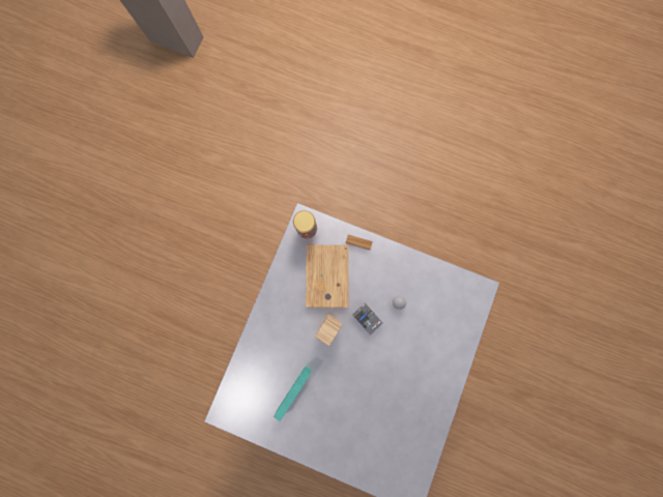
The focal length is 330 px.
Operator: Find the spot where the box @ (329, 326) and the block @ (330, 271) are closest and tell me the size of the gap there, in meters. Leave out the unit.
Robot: 0.02
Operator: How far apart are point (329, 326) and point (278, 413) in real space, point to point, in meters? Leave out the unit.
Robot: 0.30
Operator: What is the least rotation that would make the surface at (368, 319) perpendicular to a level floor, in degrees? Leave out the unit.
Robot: 90
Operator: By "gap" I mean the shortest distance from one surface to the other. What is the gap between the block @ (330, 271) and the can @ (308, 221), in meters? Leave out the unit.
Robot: 0.02
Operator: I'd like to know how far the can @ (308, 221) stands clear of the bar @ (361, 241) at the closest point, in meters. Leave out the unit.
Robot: 0.10
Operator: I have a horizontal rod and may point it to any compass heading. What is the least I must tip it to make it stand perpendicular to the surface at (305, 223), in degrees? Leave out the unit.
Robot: 90
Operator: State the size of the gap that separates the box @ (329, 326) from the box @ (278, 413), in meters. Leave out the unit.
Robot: 0.11
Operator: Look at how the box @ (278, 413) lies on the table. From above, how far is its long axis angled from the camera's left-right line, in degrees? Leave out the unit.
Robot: 57
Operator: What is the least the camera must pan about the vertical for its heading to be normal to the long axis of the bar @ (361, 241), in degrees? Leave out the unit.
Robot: 16
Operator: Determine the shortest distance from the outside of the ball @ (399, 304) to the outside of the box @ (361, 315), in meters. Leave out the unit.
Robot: 0.06
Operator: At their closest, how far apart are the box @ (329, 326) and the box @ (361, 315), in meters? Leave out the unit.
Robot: 0.04
